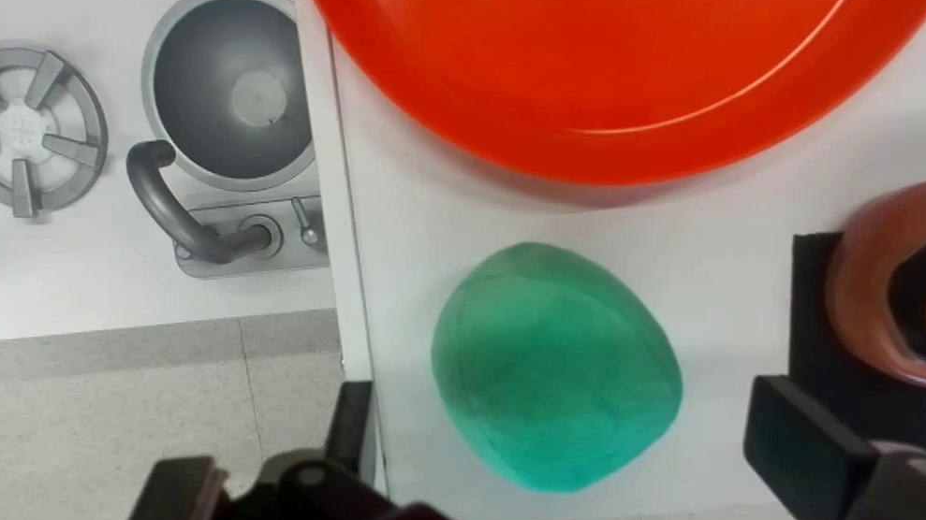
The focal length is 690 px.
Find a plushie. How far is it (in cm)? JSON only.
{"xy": [557, 367], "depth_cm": 16.4}
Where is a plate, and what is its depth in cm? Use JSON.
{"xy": [628, 86], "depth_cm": 19.6}
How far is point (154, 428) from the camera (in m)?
1.10
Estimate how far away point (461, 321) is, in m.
0.17
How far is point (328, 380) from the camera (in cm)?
107.2
